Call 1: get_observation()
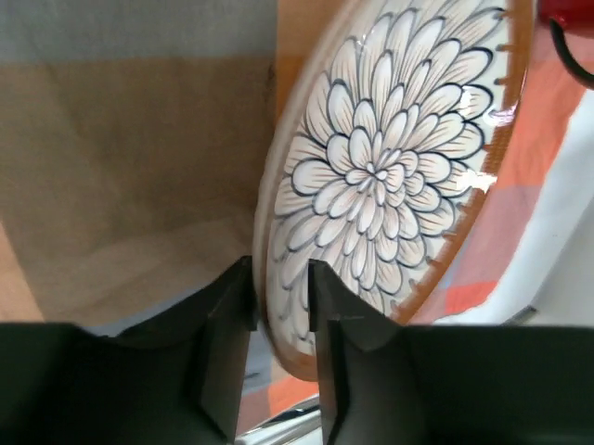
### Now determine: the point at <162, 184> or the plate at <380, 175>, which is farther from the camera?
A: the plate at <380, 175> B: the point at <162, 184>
A

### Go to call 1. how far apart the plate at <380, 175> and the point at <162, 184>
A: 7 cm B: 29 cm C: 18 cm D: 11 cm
D

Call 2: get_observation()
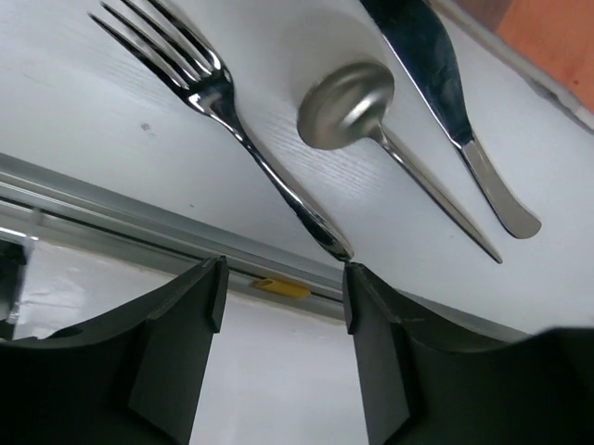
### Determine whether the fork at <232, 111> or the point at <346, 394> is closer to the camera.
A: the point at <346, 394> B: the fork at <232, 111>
B

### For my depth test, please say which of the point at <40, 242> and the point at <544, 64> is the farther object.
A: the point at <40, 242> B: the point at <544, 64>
A

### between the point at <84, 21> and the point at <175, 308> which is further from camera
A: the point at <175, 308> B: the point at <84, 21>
B

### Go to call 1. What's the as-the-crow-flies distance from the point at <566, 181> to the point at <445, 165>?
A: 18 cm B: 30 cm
B

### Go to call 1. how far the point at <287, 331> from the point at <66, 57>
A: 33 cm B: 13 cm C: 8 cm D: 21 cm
B

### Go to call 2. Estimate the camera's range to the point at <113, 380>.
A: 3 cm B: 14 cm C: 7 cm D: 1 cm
C

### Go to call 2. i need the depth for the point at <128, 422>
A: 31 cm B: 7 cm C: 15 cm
B

